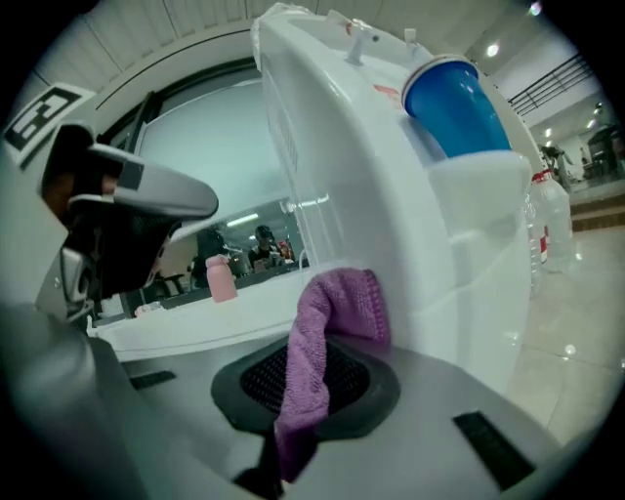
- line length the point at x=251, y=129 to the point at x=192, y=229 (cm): 71.2
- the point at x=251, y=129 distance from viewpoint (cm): 72.9
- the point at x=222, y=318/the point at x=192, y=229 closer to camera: point at x=222, y=318
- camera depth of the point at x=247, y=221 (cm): 81.6
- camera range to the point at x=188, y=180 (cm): 7.9
